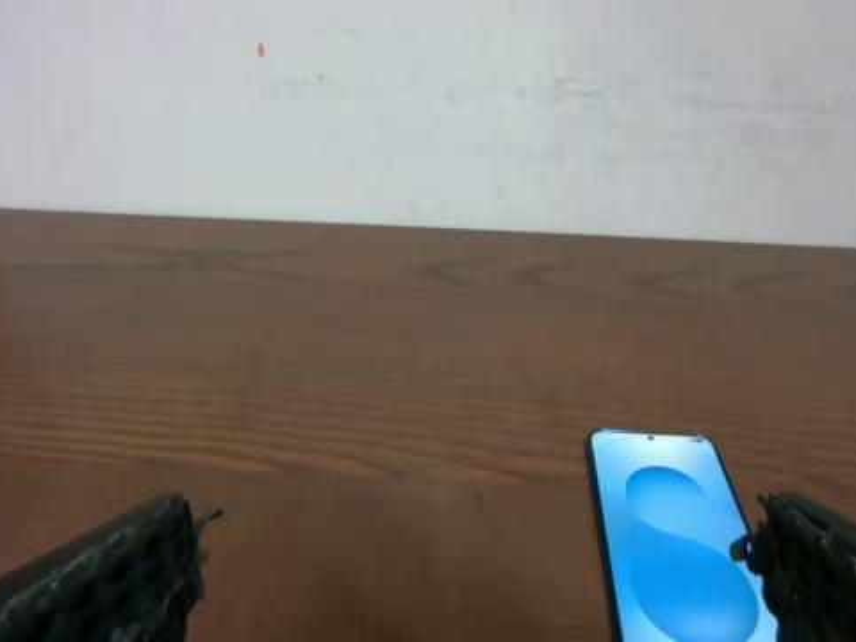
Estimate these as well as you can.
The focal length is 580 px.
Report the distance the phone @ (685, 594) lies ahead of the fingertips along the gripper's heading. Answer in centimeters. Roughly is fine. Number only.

11

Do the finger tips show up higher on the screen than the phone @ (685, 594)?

yes

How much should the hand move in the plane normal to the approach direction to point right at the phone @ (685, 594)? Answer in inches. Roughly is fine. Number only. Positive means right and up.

(4, -6)

